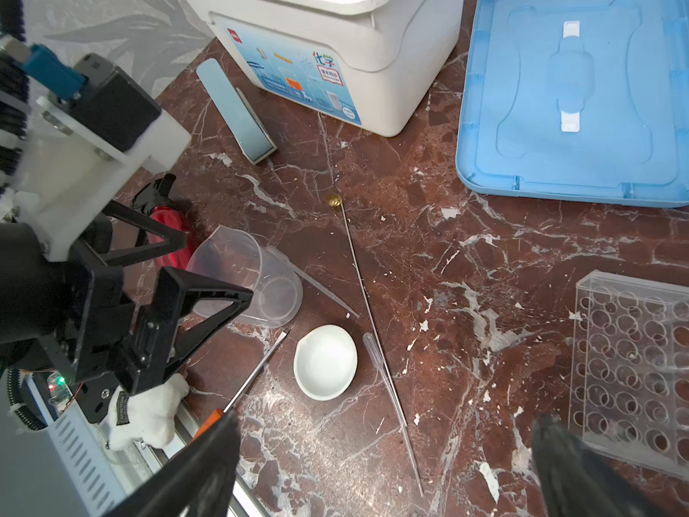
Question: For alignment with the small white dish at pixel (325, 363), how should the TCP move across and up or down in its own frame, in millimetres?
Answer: left: 54 millimetres and down: 131 millimetres

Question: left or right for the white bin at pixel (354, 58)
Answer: left

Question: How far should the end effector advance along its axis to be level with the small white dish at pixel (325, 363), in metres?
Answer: around 0.158 metres

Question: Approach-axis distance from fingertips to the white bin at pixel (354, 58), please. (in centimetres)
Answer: around 26.1 centimetres

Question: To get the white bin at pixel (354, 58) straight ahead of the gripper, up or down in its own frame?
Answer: up

